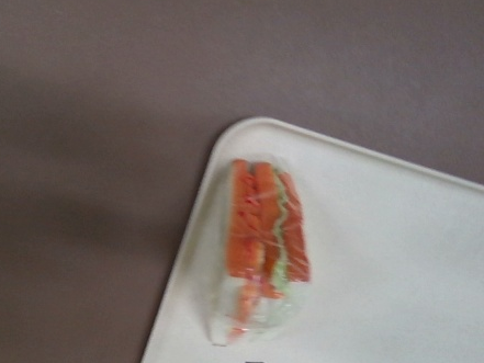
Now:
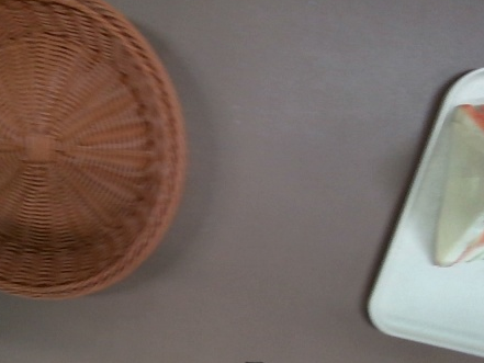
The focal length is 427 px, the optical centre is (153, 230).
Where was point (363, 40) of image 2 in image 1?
[119, 67]
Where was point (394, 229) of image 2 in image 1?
[165, 297]
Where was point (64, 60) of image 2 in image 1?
out of view
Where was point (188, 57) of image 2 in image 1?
out of view
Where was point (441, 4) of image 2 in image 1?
[208, 35]
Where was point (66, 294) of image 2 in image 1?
out of view
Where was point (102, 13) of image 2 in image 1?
out of view
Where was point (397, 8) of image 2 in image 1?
[157, 32]
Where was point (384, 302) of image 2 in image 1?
out of view
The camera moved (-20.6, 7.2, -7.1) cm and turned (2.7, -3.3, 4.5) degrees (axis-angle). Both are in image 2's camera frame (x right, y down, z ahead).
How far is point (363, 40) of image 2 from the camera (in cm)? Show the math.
In image 1: (119, 67)
Lens distortion: small
With the camera's turn undone = (119, 67) rotated by (-2.7, 3.3, -4.5) degrees = (132, 92)
Parallax in x = 132 - 363 = -231 px
Pixels from centre = 132 - 153 = -21 px
Depth = (focal length × move right - pixels from centre × move ahead) / parallax = (427 × (-20.6) - (-21) × (-7.1)) / (-231) = (-8796.2 - 149.1) / (-231) = -8945.3 / (-231) = 38.7 cm
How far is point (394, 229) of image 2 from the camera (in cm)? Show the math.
In image 1: (165, 297)
Lens distortion: small
With the camera's turn undone = (165, 297) rotated by (-2.7, 3.3, -4.5) degrees = (196, 316)
Parallax in x = 196 - 394 = -198 px
Pixels from centre = 196 - 153 = 43 px
Depth = (focal length × move right - pixels from centre × move ahead) / parallax = (427 × (-20.6) - 43 × (-7.1)) / (-198) = (-8796.2 - (-305.3)) / (-198) = -8490.9 / (-198) = 42.9 cm
